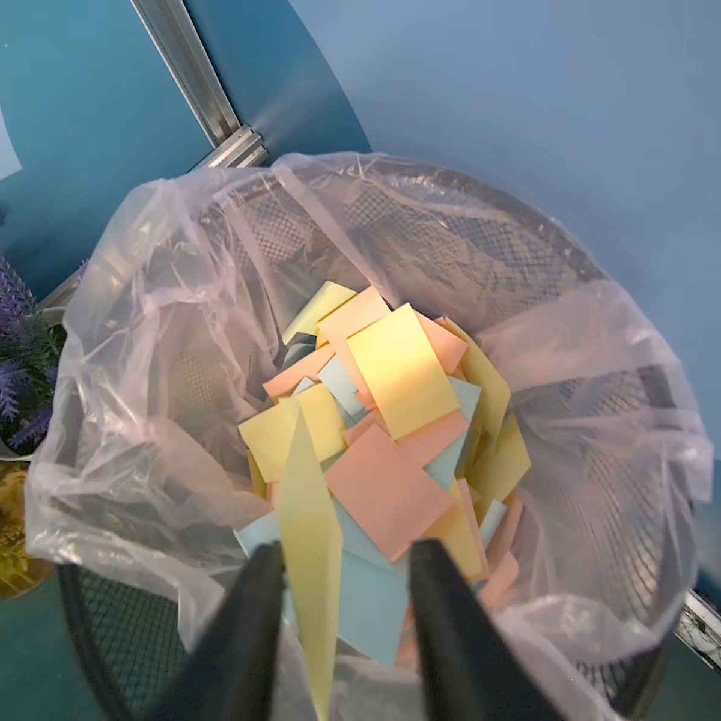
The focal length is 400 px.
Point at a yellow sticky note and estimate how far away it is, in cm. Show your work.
Location: (395, 358)
Edges: (376, 321), (427, 423)
Span in pixels = √((427 − 376)² + (423 − 321)²) = 114 px
True span ≈ 6.6 cm
Depth = focal length × true span / span in pixels = 400 × 6.6 / 114 = 23.2 cm
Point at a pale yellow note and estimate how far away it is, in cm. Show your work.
Location: (503, 464)
Edges: (476, 506), (522, 437)
Span in pixels = √((522 − 476)² + (506 − 437)²) = 83 px
True span ≈ 4.9 cm
Depth = focal length × true span / span in pixels = 400 × 4.9 / 83 = 23.6 cm
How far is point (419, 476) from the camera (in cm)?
23.8
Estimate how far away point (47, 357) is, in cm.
32.8
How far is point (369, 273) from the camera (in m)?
0.241
